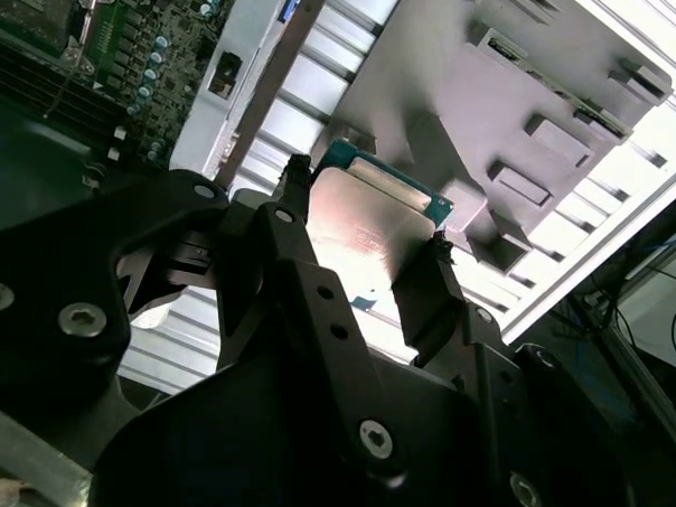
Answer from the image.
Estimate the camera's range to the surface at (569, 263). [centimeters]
45.5

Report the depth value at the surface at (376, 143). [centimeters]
38.0

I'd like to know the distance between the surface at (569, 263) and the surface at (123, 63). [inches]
17.4

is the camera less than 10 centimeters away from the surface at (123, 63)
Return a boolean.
false

